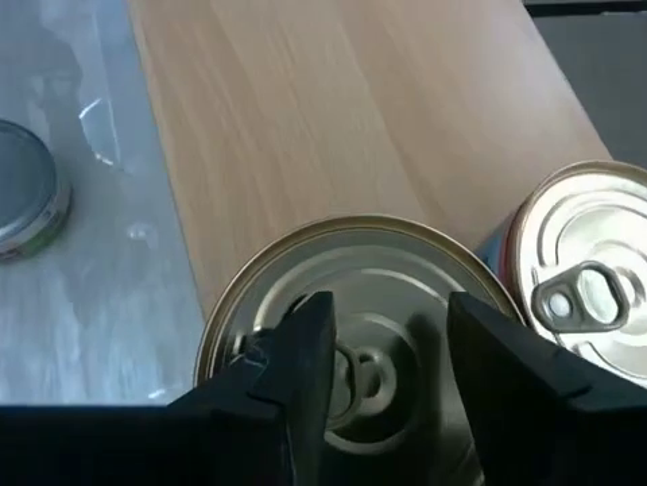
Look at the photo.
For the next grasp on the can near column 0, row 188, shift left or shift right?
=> left
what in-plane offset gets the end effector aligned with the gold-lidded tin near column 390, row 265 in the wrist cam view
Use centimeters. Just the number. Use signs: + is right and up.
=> [-0.3, 0.7]
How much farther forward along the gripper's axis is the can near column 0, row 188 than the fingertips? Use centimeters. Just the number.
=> 15.0
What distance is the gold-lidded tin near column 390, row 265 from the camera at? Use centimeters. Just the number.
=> 12.3
